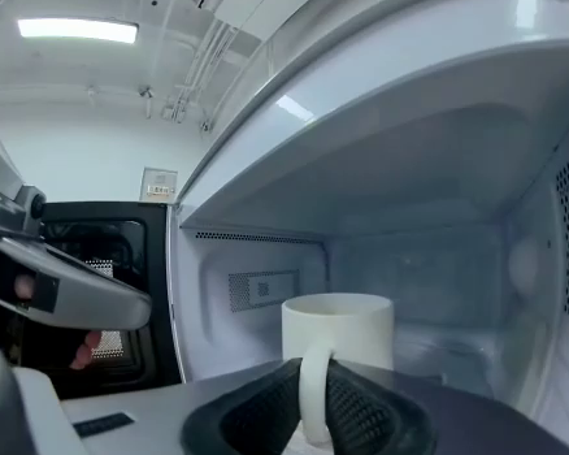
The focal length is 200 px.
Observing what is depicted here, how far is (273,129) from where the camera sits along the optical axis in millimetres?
76

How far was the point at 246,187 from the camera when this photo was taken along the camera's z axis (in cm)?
11.3

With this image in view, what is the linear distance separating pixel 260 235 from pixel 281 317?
13.7 cm

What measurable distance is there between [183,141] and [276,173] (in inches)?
123.65

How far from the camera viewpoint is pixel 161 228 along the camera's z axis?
0.205 m

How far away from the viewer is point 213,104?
98.04 inches

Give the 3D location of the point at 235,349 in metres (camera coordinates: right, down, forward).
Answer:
(-0.068, 0.153, 0.223)

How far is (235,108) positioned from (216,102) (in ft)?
1.598

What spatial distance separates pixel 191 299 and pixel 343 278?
9.94 inches

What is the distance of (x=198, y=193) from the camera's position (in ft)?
0.503

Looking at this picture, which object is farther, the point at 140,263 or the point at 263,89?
the point at 140,263

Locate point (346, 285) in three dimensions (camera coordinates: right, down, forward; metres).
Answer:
(0.111, 0.105, 0.334)

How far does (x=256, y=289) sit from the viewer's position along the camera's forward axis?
0.287m

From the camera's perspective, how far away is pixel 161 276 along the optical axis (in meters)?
0.197

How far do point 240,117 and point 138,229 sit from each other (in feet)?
0.572

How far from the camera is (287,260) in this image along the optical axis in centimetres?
32.6

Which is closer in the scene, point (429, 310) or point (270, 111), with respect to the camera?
point (270, 111)

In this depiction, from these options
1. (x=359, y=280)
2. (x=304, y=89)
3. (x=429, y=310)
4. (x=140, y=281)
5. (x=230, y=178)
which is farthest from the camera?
(x=359, y=280)

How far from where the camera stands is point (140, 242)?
19.3 cm

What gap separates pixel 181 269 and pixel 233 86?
2657mm

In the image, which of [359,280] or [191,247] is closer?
[191,247]

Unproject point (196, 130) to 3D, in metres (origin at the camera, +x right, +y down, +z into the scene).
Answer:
(-1.285, -1.416, 2.736)

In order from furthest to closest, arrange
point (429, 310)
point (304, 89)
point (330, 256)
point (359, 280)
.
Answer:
point (330, 256) → point (359, 280) → point (429, 310) → point (304, 89)
